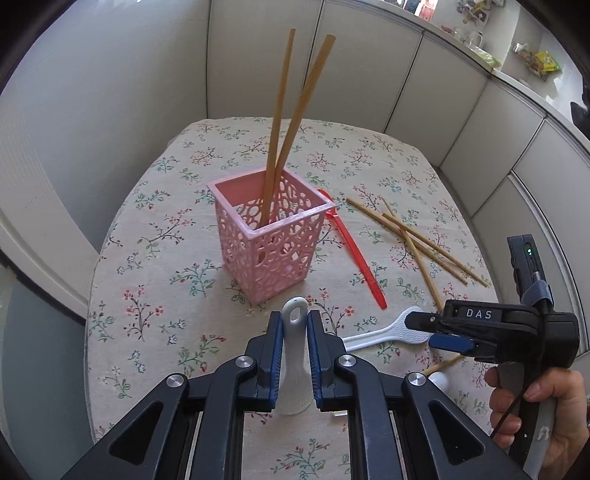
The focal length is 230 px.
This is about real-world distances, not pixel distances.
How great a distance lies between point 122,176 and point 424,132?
47.02 inches

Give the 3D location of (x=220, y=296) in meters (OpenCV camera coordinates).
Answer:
(-0.077, 0.038, 0.223)

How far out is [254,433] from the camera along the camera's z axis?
159mm

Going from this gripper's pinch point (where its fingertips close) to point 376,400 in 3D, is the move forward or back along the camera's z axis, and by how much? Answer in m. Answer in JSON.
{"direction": "back", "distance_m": 0.072}

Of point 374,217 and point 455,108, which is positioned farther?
point 455,108

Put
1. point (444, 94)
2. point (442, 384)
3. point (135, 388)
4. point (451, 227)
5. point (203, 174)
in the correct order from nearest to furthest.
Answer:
point (135, 388), point (442, 384), point (203, 174), point (451, 227), point (444, 94)

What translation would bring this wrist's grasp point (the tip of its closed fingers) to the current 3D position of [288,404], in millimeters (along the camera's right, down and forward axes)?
(-6, 92, 40)

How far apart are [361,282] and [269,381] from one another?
208 mm

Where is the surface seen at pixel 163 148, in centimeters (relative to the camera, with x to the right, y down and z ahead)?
(-38.5, -32.1, 51.9)

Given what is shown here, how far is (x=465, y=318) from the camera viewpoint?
0.134 metres

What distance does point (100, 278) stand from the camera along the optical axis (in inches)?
7.35

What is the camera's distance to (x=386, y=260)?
0.289m

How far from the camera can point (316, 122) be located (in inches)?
17.68

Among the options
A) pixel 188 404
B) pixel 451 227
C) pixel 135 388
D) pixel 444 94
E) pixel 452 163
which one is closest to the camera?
pixel 188 404

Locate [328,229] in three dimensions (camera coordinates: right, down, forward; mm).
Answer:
(43, -41, 302)

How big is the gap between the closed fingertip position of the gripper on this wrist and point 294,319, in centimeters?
0.1

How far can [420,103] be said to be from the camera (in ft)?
2.367

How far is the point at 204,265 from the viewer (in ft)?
0.780

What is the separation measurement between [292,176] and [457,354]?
0.300m

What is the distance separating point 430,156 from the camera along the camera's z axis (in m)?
0.962

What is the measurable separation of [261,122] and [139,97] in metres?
0.308

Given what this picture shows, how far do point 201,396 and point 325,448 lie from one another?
0.571 feet

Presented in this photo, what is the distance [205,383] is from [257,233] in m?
0.095

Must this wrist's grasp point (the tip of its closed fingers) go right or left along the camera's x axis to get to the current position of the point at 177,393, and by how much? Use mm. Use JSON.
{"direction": "left", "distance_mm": 40}

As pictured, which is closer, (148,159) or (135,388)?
(135,388)

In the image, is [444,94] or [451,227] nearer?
[451,227]

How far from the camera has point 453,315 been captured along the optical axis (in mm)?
144
